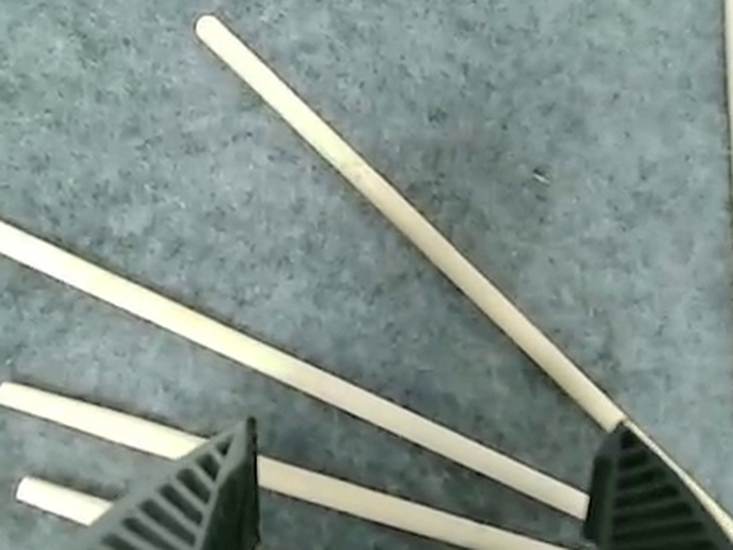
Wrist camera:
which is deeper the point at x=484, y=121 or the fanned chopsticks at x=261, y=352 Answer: point at x=484, y=121
